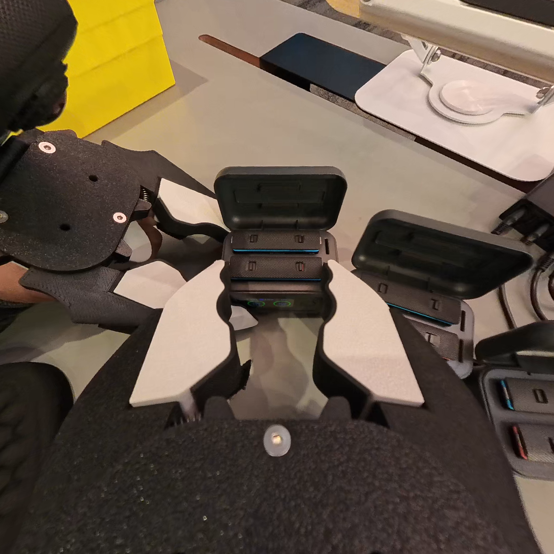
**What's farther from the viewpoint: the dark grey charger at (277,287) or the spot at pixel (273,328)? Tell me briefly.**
The spot at pixel (273,328) is the farther one.

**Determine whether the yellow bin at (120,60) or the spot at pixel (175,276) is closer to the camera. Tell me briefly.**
The spot at pixel (175,276), by the look of it.

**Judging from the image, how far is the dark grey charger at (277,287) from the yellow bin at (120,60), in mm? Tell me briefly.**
About 323 millimetres apart.

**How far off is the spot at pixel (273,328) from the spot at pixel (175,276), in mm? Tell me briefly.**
roughly 85 millimetres

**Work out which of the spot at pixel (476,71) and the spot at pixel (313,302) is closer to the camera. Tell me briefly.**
The spot at pixel (313,302), it seems.

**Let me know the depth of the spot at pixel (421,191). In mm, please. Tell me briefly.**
Estimated at 235 millimetres.

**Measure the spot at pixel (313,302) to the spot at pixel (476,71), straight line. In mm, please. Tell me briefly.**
Somewhere around 404 millimetres.

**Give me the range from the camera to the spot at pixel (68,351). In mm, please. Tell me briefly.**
Estimated at 181 millimetres.

